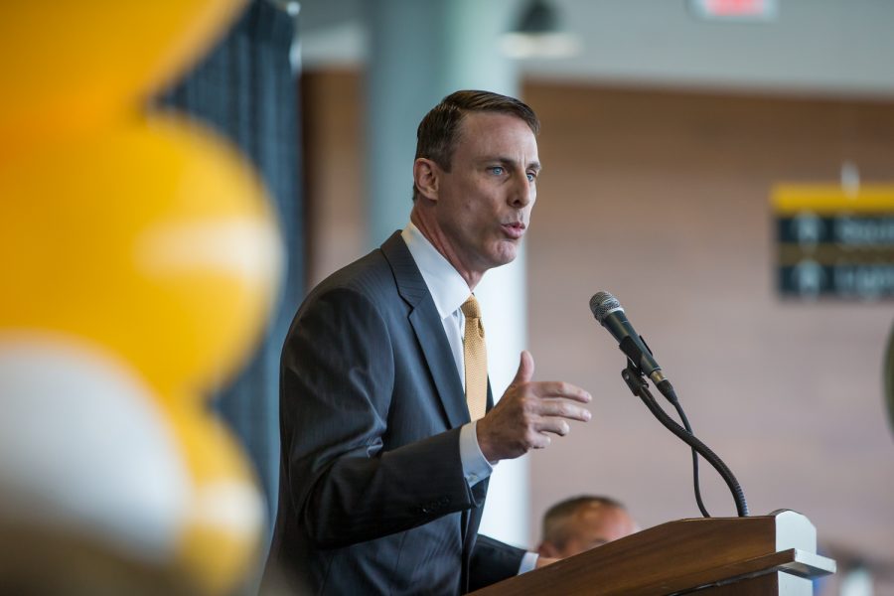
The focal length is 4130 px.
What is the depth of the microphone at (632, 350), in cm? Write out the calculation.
Edges: (597, 291), (669, 402)
Actual size parallel to the image plane ≈ 16.7 cm
Apparent size = √((669 - 597)² + (402 - 291)²) = 132 px
Depth = focal length · actual size / apparent size = 4130 · 16.7 / 132 = 522.5 cm
